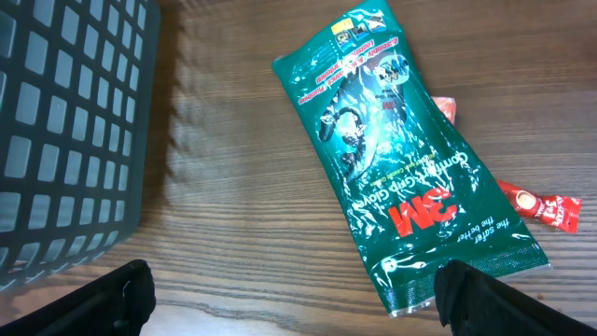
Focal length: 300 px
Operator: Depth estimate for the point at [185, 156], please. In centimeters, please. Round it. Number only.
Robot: 36
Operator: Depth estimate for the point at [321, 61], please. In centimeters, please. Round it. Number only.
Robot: 32
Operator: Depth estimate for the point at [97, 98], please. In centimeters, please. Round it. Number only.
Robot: 27
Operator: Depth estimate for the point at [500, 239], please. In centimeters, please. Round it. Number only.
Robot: 25
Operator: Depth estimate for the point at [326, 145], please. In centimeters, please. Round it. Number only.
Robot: 32
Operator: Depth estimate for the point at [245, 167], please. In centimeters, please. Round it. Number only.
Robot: 35
